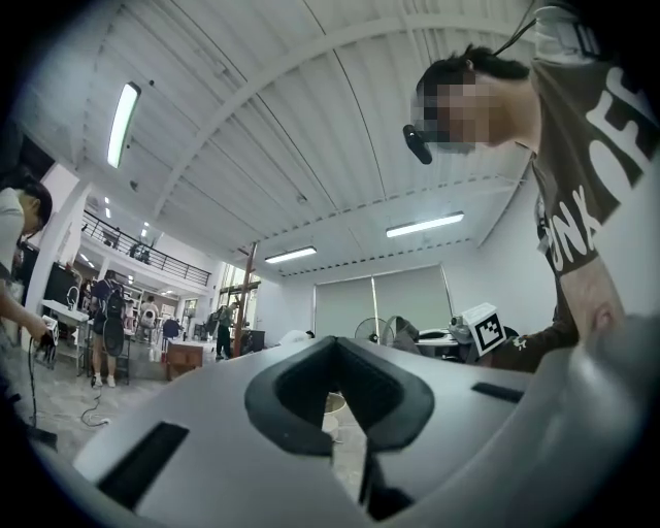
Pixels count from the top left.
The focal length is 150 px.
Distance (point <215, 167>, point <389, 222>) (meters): 2.70
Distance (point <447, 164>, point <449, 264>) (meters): 2.53
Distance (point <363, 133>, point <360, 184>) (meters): 0.65
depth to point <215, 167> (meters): 1.47
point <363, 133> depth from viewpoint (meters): 1.27
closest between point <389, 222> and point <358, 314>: point <389, 222>
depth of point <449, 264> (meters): 3.19
